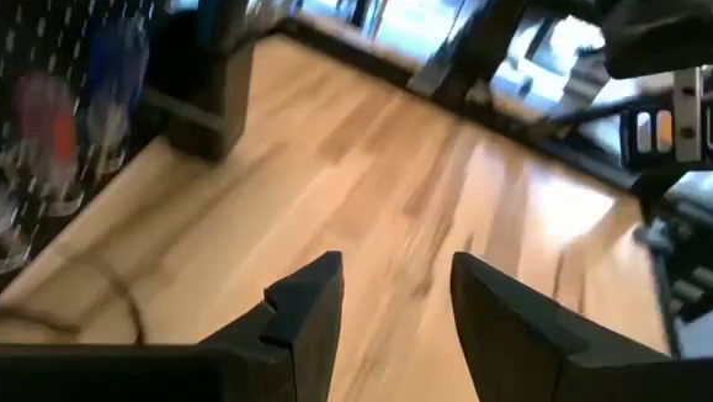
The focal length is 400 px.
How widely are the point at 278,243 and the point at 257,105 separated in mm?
263

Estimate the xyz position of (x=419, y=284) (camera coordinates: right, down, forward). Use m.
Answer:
(0.068, 0.090, 0.432)

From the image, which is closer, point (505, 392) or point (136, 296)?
point (505, 392)

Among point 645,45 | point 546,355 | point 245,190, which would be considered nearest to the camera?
point 546,355

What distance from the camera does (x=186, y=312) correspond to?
1.125ft

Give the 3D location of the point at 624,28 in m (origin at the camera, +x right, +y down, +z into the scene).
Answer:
(0.128, -0.082, 0.191)

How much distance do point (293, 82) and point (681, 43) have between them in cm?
56.8

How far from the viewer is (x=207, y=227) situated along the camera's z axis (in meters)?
0.41

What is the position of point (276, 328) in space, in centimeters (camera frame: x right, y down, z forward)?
(-1.3, 2.1, 6.4)

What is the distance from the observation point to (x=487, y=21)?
0.62m

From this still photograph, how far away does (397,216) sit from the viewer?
0.50 meters

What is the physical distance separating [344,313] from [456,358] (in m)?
0.12

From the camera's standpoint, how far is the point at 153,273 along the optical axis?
1.185 feet

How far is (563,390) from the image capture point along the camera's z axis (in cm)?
5.7

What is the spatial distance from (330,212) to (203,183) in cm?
15.1

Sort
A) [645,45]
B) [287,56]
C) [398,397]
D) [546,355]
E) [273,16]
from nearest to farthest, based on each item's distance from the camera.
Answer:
1. [546,355]
2. [645,45]
3. [398,397]
4. [273,16]
5. [287,56]

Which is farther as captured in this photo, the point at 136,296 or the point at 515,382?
the point at 136,296

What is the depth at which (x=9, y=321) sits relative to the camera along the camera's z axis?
0.30 metres

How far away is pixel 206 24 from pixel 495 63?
0.51 metres

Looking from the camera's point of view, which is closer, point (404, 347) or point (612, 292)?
point (404, 347)

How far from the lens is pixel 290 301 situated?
7.5cm

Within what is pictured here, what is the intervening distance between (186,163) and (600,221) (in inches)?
23.43

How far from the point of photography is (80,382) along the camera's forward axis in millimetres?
36
